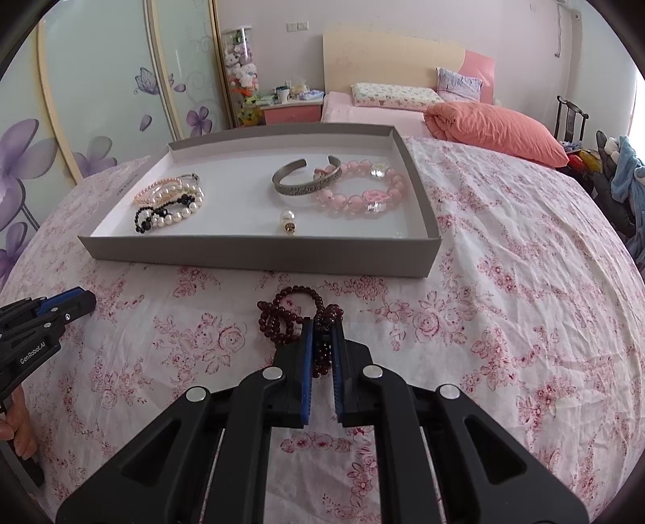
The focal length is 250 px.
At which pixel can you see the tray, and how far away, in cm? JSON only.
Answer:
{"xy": [258, 254], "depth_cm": 15.0}

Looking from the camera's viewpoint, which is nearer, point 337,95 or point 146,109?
point 146,109

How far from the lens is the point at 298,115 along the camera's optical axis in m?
1.626

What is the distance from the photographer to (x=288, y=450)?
0.303 ft

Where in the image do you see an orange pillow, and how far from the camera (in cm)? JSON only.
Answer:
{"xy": [496, 131], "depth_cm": 75.5}

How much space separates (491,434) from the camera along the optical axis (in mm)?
41

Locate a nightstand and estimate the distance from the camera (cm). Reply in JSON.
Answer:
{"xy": [290, 109], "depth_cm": 159.7}

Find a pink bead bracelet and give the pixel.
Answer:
(366,196)

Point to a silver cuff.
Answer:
[306,181]

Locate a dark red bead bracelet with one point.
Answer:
(287, 312)

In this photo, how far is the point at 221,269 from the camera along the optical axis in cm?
16.7

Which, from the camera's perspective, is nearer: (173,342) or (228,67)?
(173,342)

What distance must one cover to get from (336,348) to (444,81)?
218.3 centimetres

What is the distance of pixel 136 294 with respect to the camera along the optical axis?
0.157 meters

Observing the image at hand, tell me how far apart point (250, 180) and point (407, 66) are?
204.5 centimetres

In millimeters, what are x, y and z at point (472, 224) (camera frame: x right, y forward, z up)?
(131, 187, 32)

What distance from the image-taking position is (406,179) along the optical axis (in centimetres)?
20.9

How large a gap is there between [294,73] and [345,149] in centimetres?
200.6

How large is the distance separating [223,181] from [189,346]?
0.616 feet

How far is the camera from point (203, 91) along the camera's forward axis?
1.400 m

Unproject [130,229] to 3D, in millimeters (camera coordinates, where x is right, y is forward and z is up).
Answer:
(-209, 210, 35)

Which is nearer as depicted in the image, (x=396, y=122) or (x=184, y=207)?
(x=184, y=207)

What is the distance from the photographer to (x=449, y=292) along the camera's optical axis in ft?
0.479
